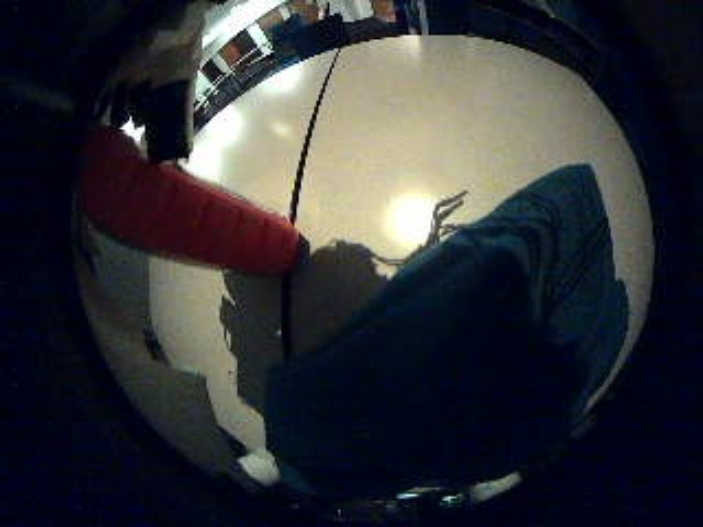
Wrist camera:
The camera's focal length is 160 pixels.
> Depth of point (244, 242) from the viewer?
The camera is 8.2 cm from point (244, 242).
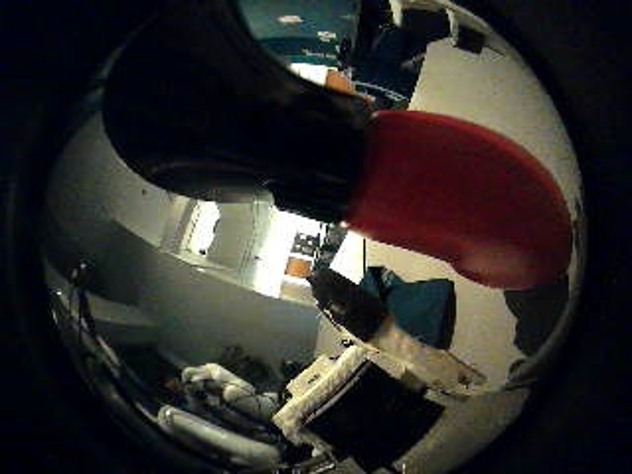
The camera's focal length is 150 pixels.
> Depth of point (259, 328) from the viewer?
The camera is 189.0 cm from point (259, 328).
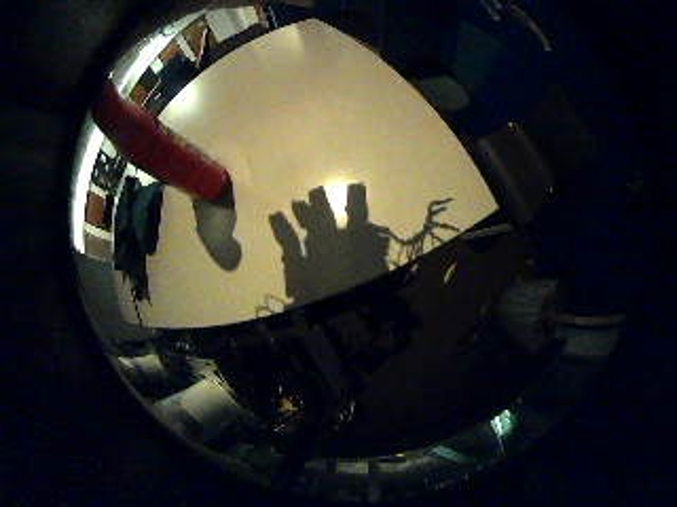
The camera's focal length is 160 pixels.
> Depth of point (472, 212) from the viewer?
The camera is 15.4 cm from point (472, 212).
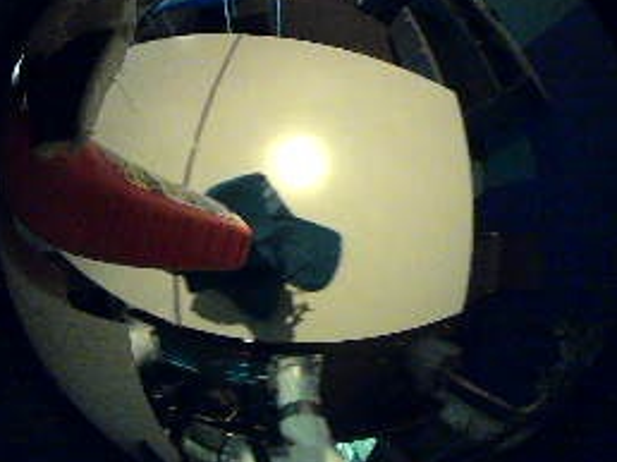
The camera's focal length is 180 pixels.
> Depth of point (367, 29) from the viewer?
The camera is 114.1 cm from point (367, 29).
